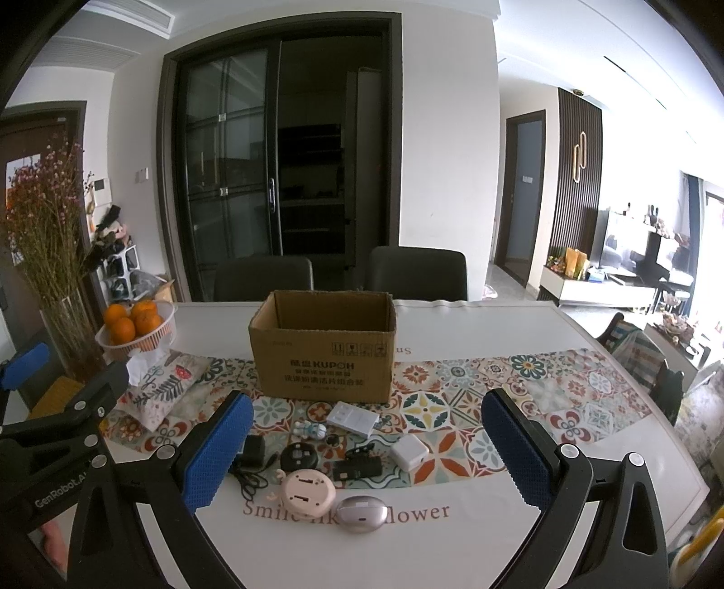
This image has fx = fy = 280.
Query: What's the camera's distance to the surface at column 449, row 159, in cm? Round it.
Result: 138 centimetres, roughly.
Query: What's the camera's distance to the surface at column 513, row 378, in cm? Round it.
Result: 53 centimetres, roughly.
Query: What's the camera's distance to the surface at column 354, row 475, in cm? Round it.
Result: 34 centimetres, roughly.
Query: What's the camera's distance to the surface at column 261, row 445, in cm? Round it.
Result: 36 centimetres, roughly.
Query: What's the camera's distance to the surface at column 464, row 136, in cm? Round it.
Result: 131 centimetres, roughly.
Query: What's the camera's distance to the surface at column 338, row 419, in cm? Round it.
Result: 43 centimetres, roughly.
